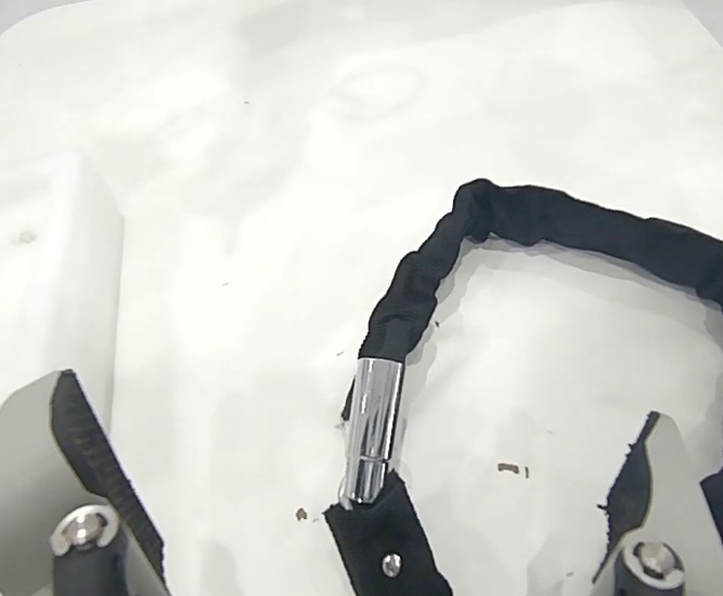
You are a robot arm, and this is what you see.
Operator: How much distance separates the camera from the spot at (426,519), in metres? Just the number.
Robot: 0.182
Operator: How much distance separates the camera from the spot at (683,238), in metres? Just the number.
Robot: 0.230
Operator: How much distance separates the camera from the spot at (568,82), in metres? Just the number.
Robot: 0.372
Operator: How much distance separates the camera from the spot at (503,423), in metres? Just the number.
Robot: 0.206
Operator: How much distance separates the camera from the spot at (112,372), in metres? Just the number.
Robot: 0.247
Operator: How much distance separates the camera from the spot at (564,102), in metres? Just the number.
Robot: 0.356
